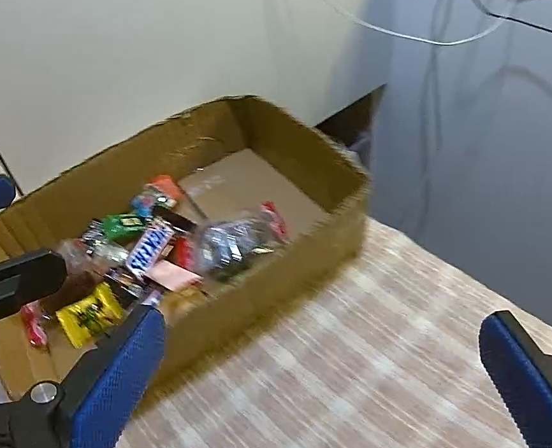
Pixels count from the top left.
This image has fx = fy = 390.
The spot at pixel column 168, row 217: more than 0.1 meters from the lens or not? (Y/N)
Y
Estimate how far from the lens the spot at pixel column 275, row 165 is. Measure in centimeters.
34
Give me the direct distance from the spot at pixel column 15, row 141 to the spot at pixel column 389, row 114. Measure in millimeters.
661
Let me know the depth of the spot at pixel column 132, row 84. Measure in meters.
0.37
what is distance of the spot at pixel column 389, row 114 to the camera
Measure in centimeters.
74
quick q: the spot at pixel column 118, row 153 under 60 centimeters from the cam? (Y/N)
Y
